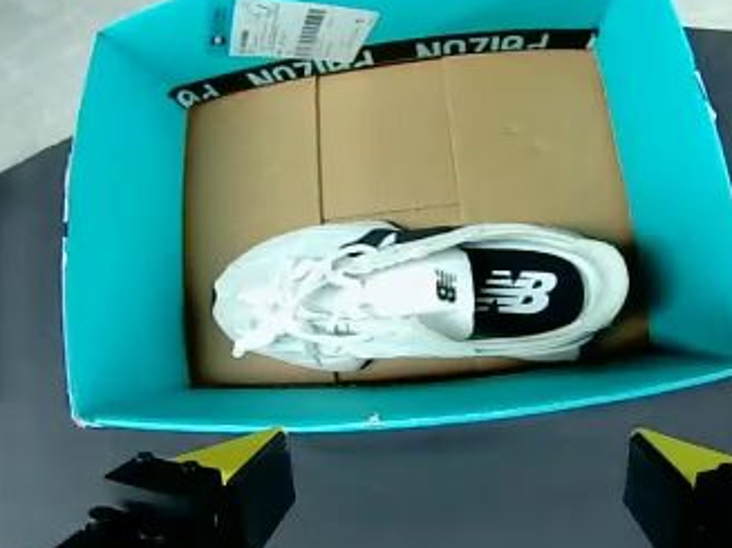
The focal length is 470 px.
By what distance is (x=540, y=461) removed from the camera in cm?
33.4

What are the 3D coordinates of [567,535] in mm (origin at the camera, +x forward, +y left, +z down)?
(321, -156, 221)

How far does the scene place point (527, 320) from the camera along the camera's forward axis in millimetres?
300

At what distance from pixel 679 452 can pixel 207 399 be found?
12.19 inches

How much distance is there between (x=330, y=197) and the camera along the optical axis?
393mm

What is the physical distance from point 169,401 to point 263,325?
0.302ft

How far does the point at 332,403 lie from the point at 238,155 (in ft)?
0.819

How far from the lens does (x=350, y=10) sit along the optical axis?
1.023ft

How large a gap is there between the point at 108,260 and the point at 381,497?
281 millimetres

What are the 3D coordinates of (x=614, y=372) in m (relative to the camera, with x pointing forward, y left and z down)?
(0.251, -0.148, 0.061)

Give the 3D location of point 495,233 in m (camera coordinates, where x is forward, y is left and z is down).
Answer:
(0.276, -0.078, -0.025)

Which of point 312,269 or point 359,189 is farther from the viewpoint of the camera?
point 359,189

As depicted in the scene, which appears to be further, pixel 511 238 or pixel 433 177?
pixel 433 177

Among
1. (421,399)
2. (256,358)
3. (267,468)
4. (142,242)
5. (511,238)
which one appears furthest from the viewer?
(256,358)

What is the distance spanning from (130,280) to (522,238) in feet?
0.945

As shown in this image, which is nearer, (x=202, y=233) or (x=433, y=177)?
(x=433, y=177)

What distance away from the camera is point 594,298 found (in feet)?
0.861

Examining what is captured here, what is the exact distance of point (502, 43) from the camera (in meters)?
0.359

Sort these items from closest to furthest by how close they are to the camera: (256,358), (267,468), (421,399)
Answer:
1. (267,468)
2. (421,399)
3. (256,358)

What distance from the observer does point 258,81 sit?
1.334 feet

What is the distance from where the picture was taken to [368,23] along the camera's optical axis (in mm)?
329

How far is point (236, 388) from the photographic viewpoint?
1.272ft

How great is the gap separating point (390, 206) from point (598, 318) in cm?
19.1
